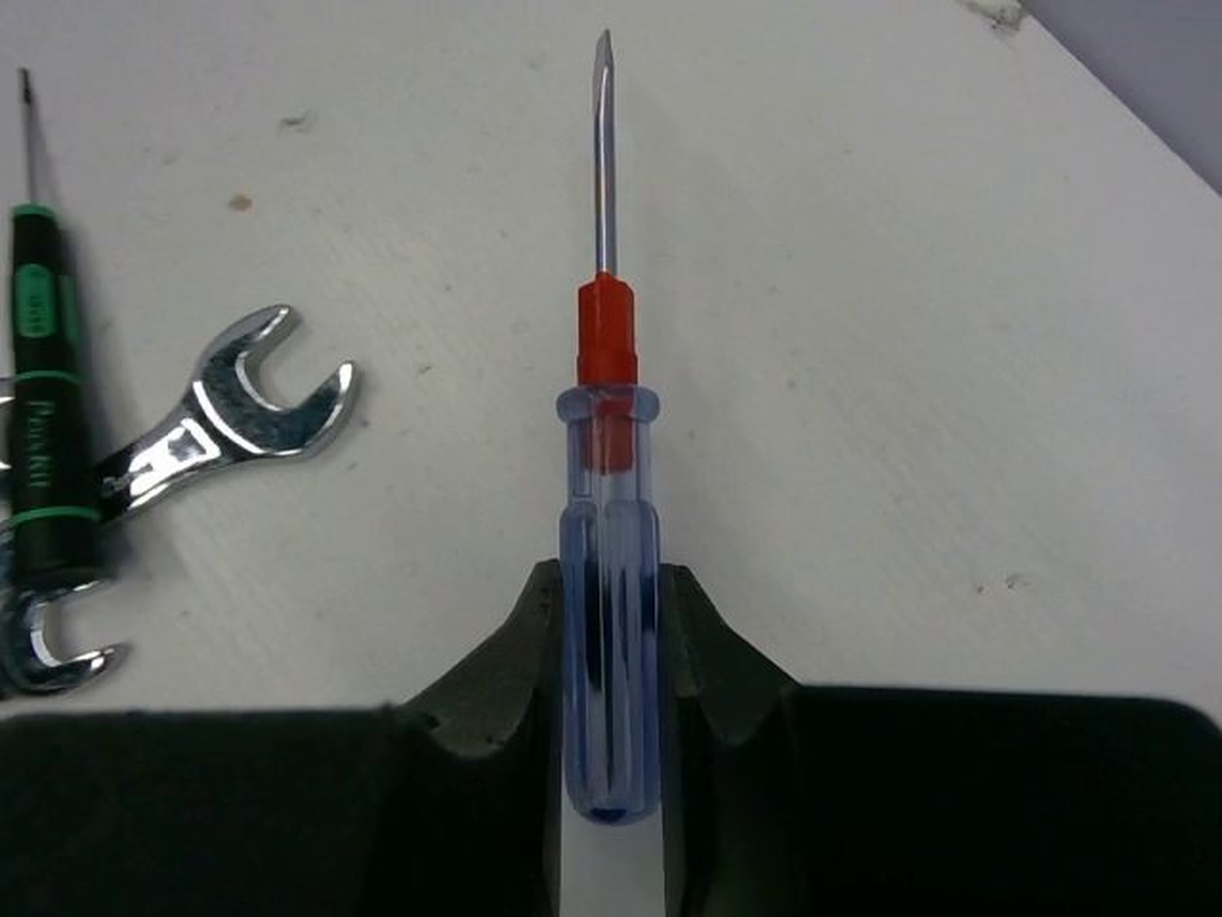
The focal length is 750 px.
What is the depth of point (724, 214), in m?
0.199
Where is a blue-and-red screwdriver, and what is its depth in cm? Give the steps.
Location: (608, 524)
Opposite edges: (568, 428), (648, 427)
Apparent span = √((648 − 568)² + (428 − 427)²) = 80 px
Real span ≈ 1.6 cm
Distance = focal length × real span ÷ apparent span = 750 × 1.6 ÷ 80 = 15.0 cm
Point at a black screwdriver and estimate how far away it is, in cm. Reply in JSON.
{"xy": [58, 554], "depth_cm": 16.1}
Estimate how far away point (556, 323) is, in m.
0.192
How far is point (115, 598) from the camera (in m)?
0.178
